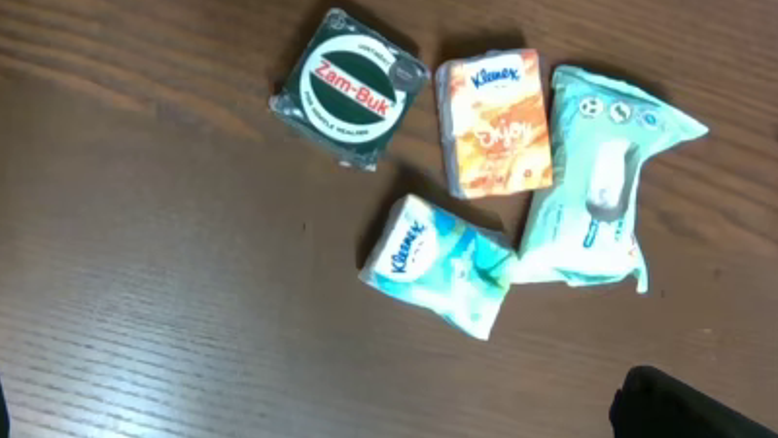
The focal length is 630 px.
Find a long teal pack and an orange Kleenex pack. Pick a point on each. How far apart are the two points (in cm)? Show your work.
Long teal pack: at (617, 125), depth ≈ 33.5 cm
Orange Kleenex pack: at (491, 106), depth ≈ 32.8 cm
Gap in the image plane ≈ 7.0 cm
Depth gap = 33.5 - 32.8 = 0.7 cm
Distance = sqrt(gap in the image plane^2 + depth gap^2) = sqrt(7.0^2 + 0.7^2) = 7.0 cm
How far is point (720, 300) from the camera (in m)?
0.382
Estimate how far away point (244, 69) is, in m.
0.340
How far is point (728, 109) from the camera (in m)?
0.381
